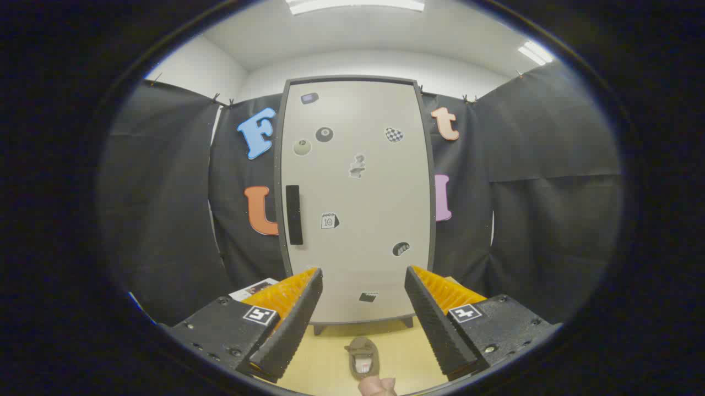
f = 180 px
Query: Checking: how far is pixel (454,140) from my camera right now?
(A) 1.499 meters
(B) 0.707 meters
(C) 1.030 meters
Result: (C) 1.030 meters
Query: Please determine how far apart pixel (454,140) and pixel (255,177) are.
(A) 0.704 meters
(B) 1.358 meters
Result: (B) 1.358 meters
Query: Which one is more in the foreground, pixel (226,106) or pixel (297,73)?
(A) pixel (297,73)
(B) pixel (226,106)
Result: (B) pixel (226,106)
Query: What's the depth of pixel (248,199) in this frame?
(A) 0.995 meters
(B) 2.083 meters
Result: (A) 0.995 meters
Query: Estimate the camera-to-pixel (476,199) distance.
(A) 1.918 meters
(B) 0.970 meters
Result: (B) 0.970 meters
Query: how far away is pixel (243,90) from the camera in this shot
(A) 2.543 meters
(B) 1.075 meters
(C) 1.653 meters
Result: (B) 1.075 meters
